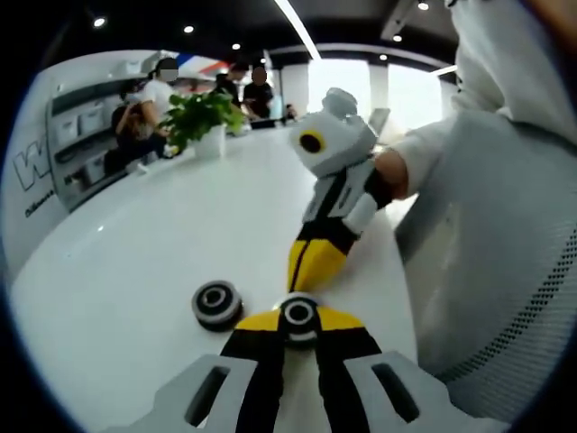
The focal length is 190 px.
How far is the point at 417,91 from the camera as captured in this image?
11.410 feet

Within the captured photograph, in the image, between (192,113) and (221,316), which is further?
(192,113)

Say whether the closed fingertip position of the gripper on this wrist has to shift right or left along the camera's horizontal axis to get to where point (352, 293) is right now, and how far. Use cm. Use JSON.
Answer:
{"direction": "right", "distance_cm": 4.7}

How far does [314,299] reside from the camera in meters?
0.131

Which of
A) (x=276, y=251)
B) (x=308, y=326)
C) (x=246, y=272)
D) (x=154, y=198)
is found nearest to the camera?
(x=308, y=326)

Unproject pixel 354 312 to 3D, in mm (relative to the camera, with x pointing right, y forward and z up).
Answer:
(49, 139, -75)

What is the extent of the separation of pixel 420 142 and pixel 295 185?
0.244m

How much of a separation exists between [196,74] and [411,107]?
5059 mm

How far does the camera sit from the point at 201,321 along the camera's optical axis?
11.9 centimetres

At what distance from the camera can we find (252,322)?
0.090 metres

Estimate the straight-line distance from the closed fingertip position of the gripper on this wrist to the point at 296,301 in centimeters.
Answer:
1.7

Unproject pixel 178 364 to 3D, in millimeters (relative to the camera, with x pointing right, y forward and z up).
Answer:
(-89, 94, -109)

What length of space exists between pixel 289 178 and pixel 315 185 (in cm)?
20.5

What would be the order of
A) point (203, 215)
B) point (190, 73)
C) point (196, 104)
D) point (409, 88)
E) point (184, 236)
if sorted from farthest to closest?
1. point (409, 88)
2. point (190, 73)
3. point (196, 104)
4. point (203, 215)
5. point (184, 236)

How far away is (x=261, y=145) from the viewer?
0.832 metres

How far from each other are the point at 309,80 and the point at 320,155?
547.1cm

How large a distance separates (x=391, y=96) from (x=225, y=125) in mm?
5166

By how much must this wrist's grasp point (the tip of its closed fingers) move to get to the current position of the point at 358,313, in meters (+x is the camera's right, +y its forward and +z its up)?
(0.048, 0.022, -0.017)

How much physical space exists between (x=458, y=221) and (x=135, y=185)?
868 mm

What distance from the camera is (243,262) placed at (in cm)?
19.5

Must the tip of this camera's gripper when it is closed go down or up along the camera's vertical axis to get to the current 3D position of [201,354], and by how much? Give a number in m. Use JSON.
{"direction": "down", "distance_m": 0.042}

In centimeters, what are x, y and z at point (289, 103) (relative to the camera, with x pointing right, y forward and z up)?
(-14.3, 456.8, 323.6)

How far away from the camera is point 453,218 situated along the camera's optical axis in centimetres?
15.0

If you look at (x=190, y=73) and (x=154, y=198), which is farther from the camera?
(x=190, y=73)

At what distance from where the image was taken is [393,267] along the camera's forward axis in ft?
0.578

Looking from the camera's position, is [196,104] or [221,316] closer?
[221,316]

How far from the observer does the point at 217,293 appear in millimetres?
136
